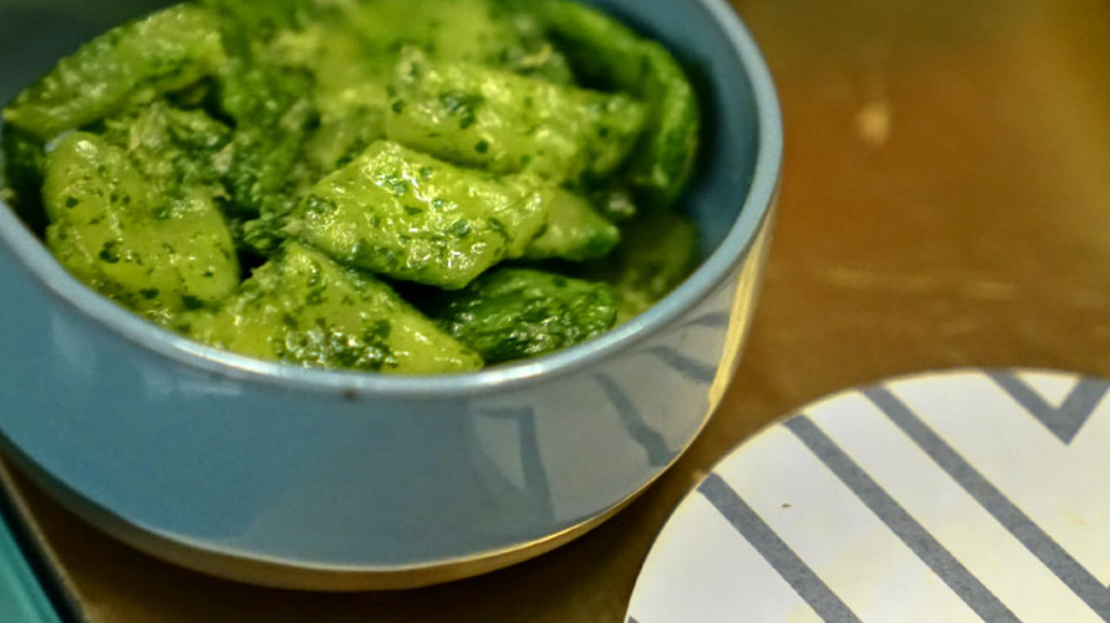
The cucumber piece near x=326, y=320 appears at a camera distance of twenty-eight centimetres.
